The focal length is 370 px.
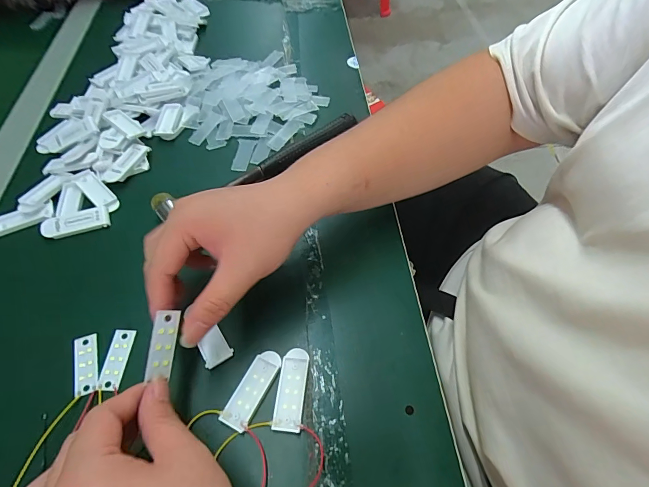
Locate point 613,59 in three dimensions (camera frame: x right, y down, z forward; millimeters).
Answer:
(190, -120, 241)

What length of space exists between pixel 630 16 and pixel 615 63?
0.03 metres

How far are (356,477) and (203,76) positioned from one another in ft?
1.51

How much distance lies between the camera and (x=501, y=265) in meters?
0.28

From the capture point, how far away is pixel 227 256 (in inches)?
9.16

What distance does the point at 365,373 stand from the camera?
0.28m

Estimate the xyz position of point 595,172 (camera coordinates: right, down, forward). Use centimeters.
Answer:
(16.9, -4.4, 22.8)

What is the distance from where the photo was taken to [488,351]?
26.5 centimetres

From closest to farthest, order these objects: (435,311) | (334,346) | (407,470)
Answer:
1. (407,470)
2. (334,346)
3. (435,311)

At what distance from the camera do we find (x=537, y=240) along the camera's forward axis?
0.27 metres

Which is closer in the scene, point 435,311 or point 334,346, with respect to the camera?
point 334,346

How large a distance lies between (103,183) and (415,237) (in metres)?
0.38

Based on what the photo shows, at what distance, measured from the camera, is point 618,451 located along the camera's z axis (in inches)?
5.92

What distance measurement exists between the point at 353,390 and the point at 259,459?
0.08 meters

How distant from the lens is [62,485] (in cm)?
15.8

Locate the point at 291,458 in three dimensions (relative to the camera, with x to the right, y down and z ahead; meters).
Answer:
(-0.022, 0.146, 0.250)

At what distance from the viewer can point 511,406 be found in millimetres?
225

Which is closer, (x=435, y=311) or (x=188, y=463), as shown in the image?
(x=188, y=463)

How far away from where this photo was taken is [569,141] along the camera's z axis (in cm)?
30.3

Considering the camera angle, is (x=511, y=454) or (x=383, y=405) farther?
(x=383, y=405)

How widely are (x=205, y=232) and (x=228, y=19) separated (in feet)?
1.62

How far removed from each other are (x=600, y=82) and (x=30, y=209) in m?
0.49

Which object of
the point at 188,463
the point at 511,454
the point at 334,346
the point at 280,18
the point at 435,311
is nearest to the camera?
the point at 188,463
